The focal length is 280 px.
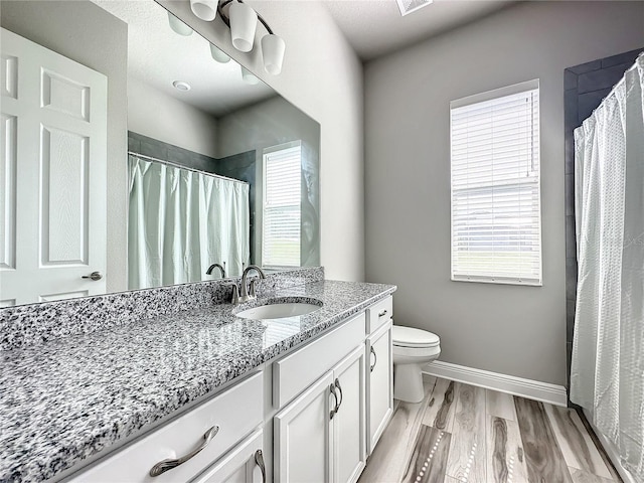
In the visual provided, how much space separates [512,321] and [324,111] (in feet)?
6.60

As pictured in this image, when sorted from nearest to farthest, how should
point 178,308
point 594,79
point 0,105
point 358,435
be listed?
point 0,105, point 178,308, point 358,435, point 594,79

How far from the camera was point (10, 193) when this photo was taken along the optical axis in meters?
0.67

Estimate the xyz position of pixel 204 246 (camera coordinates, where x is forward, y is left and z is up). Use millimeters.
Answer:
(1194, 497, -19)

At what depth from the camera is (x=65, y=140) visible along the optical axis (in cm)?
77

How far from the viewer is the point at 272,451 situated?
28.9 inches

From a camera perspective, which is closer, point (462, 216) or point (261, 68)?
point (261, 68)

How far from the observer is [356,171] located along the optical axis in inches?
97.7

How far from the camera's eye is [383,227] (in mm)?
2504

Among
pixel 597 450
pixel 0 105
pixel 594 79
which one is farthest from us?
pixel 594 79

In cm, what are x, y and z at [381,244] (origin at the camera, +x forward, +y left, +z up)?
(252, -53, -2)

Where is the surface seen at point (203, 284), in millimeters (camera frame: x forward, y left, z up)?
(1133, 475, -172)

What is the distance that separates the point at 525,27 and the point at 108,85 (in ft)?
8.46

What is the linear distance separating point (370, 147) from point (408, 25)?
3.05 feet

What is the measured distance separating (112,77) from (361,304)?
3.83 ft

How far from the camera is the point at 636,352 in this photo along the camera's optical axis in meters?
1.07

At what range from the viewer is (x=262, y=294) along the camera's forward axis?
1.40 m

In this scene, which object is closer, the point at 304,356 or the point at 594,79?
the point at 304,356

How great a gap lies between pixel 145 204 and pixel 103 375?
0.61 metres

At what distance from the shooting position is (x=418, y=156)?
7.70 ft

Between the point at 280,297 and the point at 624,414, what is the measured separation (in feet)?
4.90

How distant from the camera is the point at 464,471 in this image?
1.35m

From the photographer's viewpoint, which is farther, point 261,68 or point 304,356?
point 261,68
